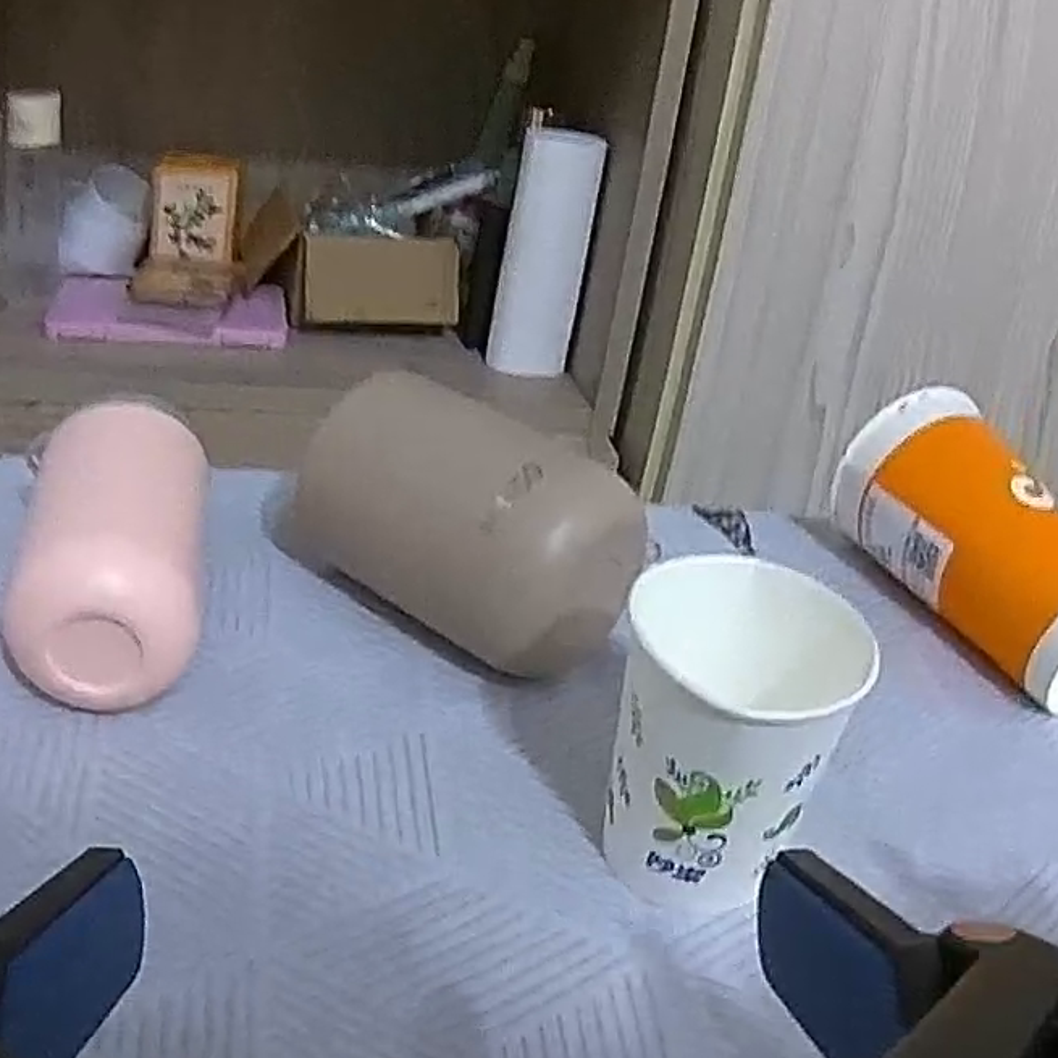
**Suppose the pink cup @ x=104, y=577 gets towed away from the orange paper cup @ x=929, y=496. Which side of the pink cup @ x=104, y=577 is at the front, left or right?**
left

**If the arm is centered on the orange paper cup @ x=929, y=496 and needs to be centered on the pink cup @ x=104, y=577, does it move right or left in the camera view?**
left

